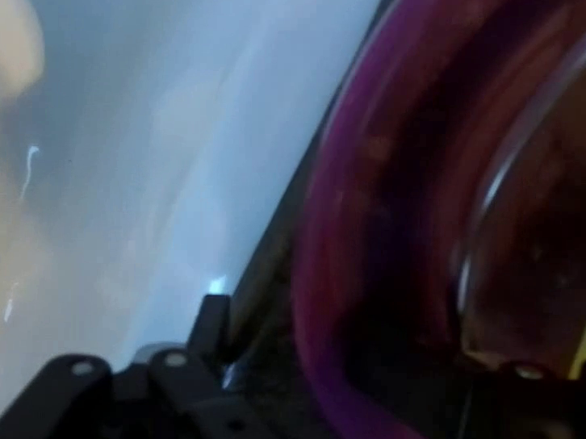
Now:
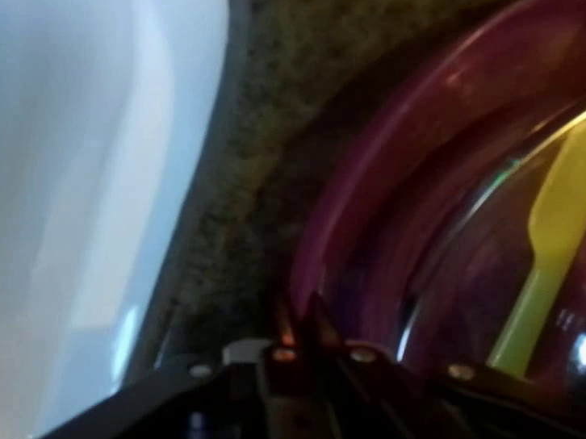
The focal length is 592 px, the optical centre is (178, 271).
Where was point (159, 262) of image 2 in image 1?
[279, 183]
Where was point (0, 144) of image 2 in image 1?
[105, 60]
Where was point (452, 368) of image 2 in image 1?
on the gripper
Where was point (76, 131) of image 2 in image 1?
[189, 49]
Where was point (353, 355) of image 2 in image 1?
on the gripper
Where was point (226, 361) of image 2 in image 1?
on the gripper
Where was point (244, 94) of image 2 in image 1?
out of view
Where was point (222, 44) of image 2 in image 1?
out of view
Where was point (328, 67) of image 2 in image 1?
out of view
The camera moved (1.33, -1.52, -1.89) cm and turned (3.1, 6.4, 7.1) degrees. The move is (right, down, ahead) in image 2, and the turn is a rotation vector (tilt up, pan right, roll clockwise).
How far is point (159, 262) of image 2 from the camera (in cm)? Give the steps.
Match in image 1: (279, 183)
Lens distortion: small
With the camera's turn undone = (279, 183) rotated by (-3.1, -6.4, -7.1) degrees = (202, 209)
Parallax in y = 209 - 262 = -53 px
Pixels from centre = 209 - 271 = -62 px
Depth = (focal length × move down - pixels from centre × move ahead) / parallax = (592 × (-1.52) - (-62) × (-1.89)) / (-53) = (-899.84 - 117.18) / (-53) = -1017.02 / (-53) = 19.2 cm
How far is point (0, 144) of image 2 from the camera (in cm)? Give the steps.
Match in image 1: (105, 60)
Lens distortion: small
With the camera's turn undone = (105, 60) rotated by (-3.1, -6.4, -7.1) degrees = (15, 106)
Parallax in y = 106 - 144 = -38 px
Pixels from centre = 106 - 271 = -165 px
Depth = (focal length × move down - pixels from centre × move ahead) / parallax = (592 × (-1.52) - (-165) × (-1.89)) / (-38) = (-899.84 - 311.85) / (-38) = -1211.69 / (-38) = 31.9 cm
